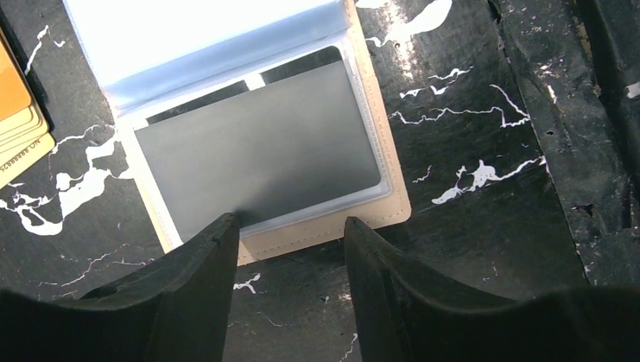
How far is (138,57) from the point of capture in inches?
5.39

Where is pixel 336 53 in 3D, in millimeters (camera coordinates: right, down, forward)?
(6, -47, 137)

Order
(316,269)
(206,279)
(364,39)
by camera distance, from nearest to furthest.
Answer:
(206,279) < (364,39) < (316,269)

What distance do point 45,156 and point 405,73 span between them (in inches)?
6.11

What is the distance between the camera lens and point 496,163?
149mm

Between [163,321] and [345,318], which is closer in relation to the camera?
[163,321]

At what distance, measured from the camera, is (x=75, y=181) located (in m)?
0.156

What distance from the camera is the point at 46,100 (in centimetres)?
14.9

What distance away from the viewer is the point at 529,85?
155 millimetres

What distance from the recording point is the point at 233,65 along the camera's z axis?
0.139 metres

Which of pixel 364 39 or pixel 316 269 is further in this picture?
pixel 316 269

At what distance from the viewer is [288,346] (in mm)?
169

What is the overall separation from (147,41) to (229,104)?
38 mm

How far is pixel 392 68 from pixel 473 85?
3.1cm

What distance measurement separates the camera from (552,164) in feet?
0.531

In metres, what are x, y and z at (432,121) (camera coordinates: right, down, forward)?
(0.043, -0.023, 0.146)

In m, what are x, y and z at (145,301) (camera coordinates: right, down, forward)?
(-0.030, 0.021, 0.063)

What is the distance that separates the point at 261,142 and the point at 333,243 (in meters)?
0.051

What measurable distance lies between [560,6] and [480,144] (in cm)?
5.8

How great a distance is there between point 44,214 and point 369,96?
0.497 ft

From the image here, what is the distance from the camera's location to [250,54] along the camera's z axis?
137 mm

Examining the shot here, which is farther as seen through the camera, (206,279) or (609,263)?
(609,263)

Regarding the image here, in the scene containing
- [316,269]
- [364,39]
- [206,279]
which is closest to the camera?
[206,279]
